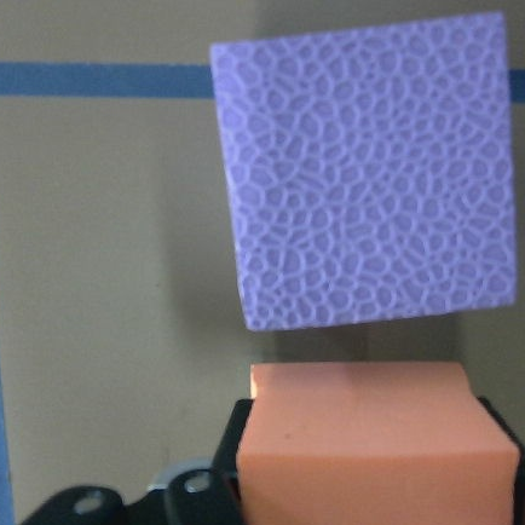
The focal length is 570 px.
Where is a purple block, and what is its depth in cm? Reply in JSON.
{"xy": [368, 168], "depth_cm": 11.4}
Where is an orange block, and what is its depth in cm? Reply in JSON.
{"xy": [374, 455], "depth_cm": 11.1}
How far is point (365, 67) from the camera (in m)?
0.110
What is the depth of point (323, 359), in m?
0.188
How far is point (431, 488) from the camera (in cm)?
11.3
